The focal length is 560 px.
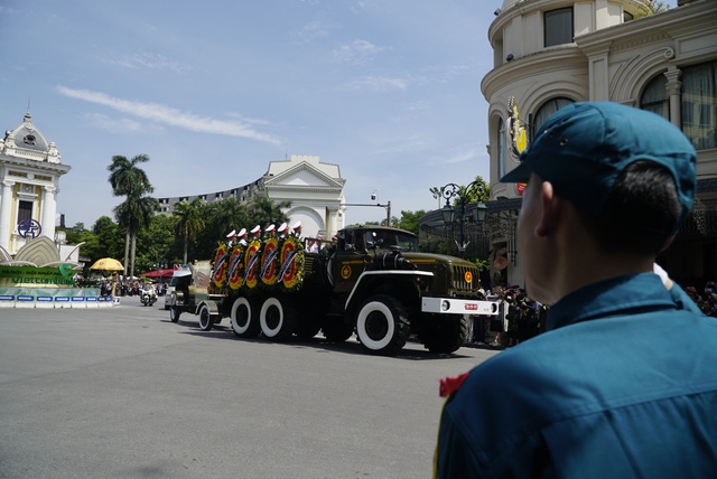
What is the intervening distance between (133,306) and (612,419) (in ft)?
126

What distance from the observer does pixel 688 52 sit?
19312mm

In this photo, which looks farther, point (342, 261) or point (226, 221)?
point (226, 221)

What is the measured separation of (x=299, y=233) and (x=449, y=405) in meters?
14.6

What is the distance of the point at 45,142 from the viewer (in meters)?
68.0

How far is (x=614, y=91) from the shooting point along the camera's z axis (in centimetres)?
2103

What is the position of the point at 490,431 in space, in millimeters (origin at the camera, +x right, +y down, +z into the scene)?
(226, 330, 966)

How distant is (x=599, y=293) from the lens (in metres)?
1.10

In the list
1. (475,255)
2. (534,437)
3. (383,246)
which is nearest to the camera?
(534,437)

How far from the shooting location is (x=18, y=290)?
30.3 meters

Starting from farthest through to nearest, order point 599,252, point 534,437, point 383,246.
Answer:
point 383,246, point 599,252, point 534,437

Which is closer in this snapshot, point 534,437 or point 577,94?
point 534,437

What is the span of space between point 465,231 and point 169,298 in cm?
1240

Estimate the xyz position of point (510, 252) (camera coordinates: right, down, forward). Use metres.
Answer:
(6.51, 0.55, 24.12)

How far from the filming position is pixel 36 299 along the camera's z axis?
1198 inches

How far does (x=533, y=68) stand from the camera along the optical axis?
23.6 metres

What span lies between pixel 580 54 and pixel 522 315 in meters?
13.2

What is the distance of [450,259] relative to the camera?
12.1 m

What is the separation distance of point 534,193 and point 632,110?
248 millimetres

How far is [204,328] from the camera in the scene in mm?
18031

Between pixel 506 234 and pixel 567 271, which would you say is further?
pixel 506 234

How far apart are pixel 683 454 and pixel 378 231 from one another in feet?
41.6

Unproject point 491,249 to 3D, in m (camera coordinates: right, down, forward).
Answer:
(6.34, 0.45, 26.86)
